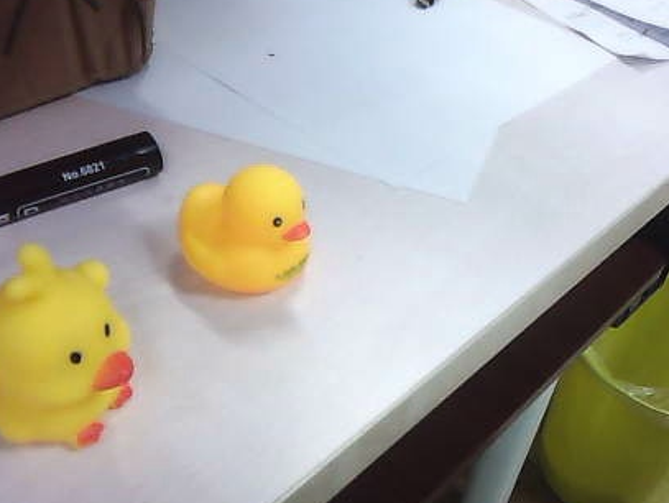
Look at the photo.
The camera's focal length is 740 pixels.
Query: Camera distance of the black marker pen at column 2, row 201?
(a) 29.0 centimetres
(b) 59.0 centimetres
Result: a
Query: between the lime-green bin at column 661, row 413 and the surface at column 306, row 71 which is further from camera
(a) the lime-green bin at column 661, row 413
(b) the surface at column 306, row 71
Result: a
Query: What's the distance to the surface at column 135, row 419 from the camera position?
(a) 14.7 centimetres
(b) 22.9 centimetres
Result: b
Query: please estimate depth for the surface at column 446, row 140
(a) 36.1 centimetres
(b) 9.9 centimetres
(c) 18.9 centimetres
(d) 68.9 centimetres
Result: a
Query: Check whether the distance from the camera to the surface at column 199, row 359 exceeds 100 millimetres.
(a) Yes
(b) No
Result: a
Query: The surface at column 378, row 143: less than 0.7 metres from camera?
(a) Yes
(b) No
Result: a
